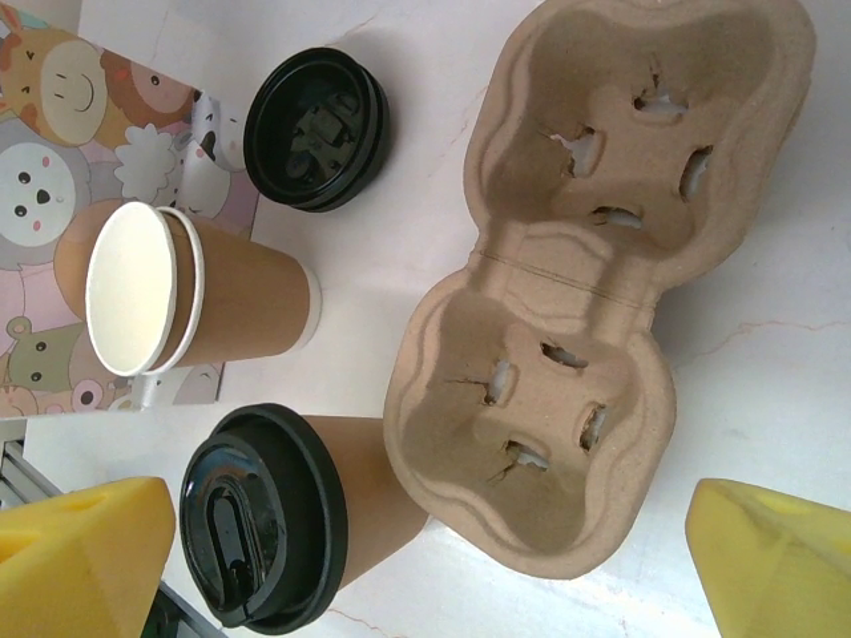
Once the picture is given a quarter turn to the left, is the lid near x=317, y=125 positioned lower or higher than the cup?
Answer: higher
Camera's view: is leftward or rightward the way to push the cup so it ends up touching the lid?
Answer: rightward
